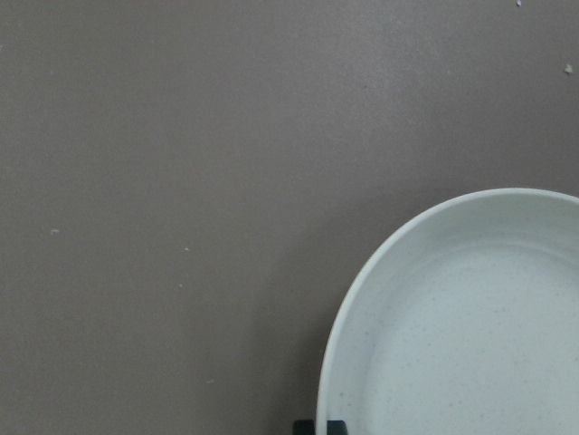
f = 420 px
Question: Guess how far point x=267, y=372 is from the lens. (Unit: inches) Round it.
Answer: ~7 inches.

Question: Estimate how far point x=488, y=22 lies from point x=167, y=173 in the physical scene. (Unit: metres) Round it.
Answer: ~0.20 metres.

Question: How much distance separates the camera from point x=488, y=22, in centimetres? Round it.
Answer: ~24 centimetres.

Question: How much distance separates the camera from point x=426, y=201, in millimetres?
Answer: ~203 millimetres.

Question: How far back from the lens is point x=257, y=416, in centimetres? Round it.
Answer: ~16 centimetres.

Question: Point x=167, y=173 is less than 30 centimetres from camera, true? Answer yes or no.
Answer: Yes.

